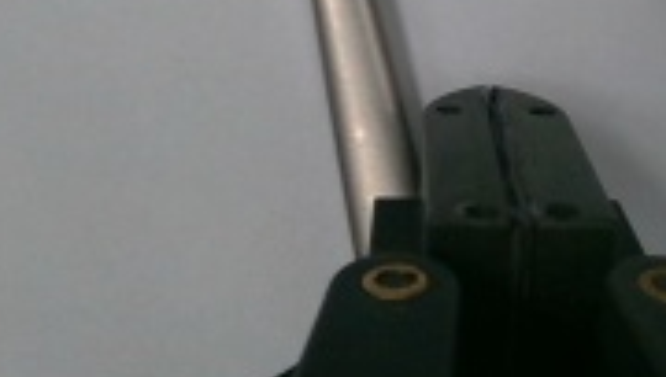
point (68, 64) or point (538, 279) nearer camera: point (538, 279)
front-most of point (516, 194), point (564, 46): point (516, 194)
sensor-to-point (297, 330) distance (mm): 115
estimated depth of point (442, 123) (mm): 88
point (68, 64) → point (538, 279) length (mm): 77
